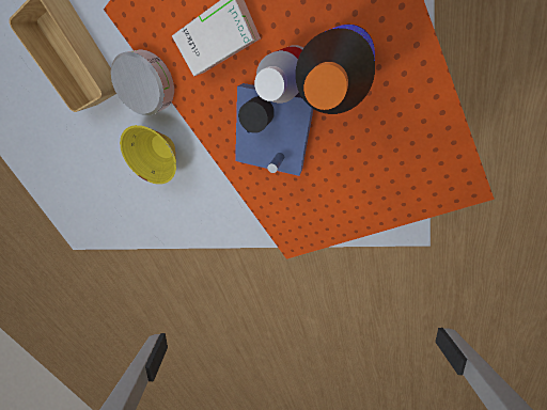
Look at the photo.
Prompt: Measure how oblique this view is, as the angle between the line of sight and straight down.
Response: 37°.

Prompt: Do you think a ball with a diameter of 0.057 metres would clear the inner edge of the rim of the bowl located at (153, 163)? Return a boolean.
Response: True

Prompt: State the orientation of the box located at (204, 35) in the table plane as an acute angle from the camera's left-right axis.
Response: 27°.

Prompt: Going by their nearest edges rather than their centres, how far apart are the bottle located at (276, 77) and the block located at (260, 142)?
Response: 0.005 metres.

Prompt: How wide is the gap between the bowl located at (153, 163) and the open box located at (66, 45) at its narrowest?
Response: 0.055 metres.

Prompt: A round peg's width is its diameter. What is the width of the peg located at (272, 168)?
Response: 0.013 metres.

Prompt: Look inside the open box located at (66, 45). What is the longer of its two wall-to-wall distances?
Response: 0.132 metres.

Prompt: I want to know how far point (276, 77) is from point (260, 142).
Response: 0.145 metres.

